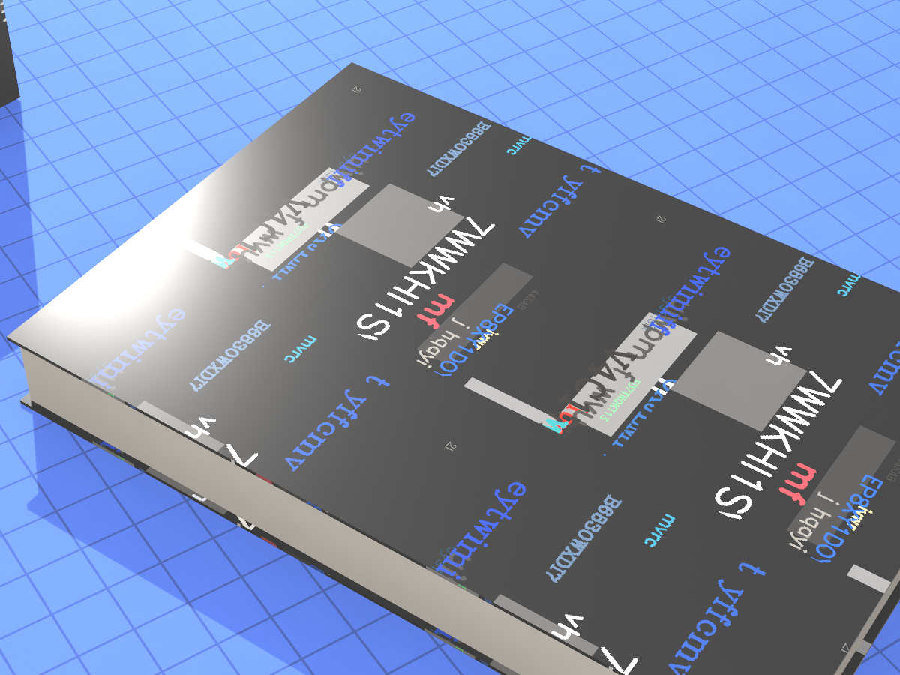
How far back from the lens is pixel <484, 308>? Report lengths in inches. Format: JSON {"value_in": 15.8}
Assess if pixel <776, 511> is at a larger distance from the camera than pixel <712, 160>. Format: JSON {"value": false}
Which is nearer to the camera, would you say: pixel <355, 404> or pixel <810, 103>? Format: JSON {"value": "pixel <355, 404>"}
